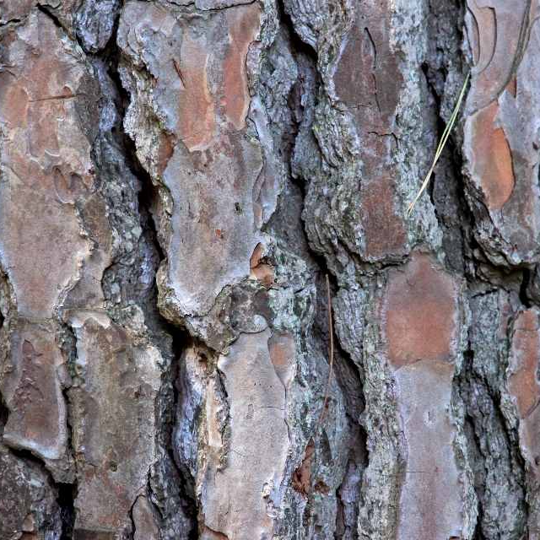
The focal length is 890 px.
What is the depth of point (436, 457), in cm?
46.2
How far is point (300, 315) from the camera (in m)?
0.462
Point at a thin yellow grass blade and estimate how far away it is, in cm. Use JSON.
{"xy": [440, 143], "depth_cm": 47.2}
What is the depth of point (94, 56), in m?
0.462
